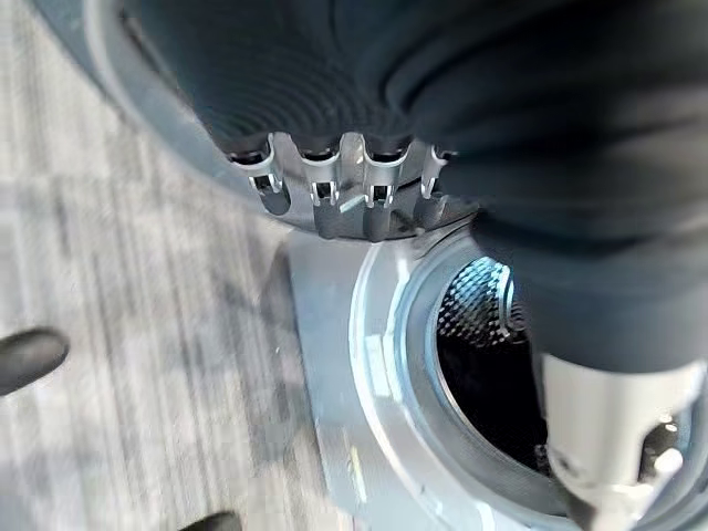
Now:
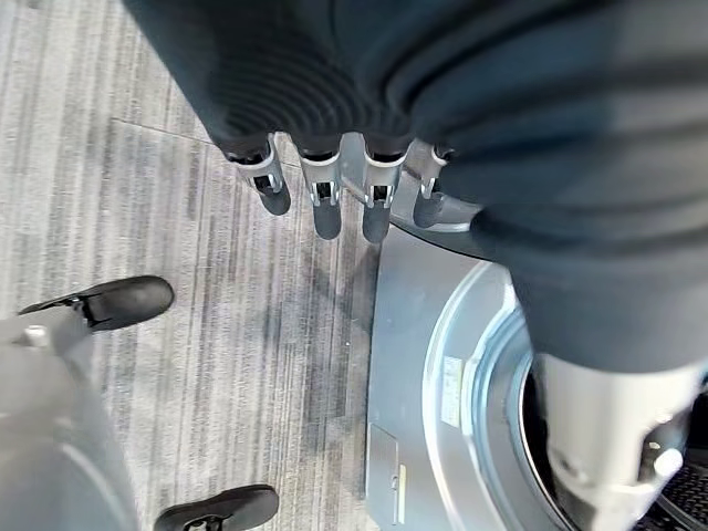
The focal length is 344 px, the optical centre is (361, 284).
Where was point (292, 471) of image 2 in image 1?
[249, 488]
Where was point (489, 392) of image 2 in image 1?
[407, 356]
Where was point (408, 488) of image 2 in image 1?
[363, 466]
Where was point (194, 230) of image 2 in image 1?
[75, 271]
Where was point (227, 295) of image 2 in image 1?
[132, 331]
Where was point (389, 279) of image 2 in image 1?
[303, 276]
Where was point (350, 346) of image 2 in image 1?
[280, 351]
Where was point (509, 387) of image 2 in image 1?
[424, 348]
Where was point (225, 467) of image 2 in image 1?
[175, 506]
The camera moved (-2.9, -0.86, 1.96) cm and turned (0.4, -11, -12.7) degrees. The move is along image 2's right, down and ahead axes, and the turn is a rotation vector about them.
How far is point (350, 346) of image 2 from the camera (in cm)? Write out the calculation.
Match in image 1: (280, 351)
Lens distortion: small
With the camera's turn undone = (280, 351) rotated by (-0.4, 11, 12.7) degrees = (334, 340)
Parallax in x = 334 - 350 = -16 px
Pixels from centre = 334 - 361 = -27 px
Depth = (focal length * move right - pixels from centre * move ahead) / parallax = (344 * (-2.9) - (-27) * 1.96) / (-16) = (-997.6 - (-52.92)) / (-16) = -944.68 / (-16) = 59.0 cm
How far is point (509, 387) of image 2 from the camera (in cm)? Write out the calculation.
Match in image 1: (424, 348)
Lens distortion: small
With the camera's turn undone = (424, 348) rotated by (-0.4, 11, 12.7) degrees = (478, 374)
Parallax in x = 478 - 509 = -31 px
Pixels from centre = 478 - 361 = 117 px
Depth = (focal length * move right - pixels from centre * move ahead) / parallax = (344 * (-2.9) - 117 * 1.96) / (-31) = (-997.6 - 229.32) / (-31) = -1226.92 / (-31) = 39.6 cm
